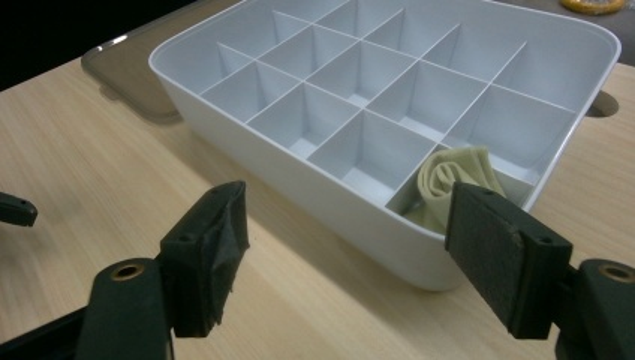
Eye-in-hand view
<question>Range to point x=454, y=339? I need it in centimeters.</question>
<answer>19.1 centimeters</answer>
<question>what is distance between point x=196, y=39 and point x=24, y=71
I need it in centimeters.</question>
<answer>40.7 centimeters</answer>
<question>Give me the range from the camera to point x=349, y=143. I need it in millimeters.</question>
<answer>254 millimeters</answer>
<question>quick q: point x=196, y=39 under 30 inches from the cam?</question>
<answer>Yes</answer>
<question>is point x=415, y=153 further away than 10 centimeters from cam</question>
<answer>Yes</answer>
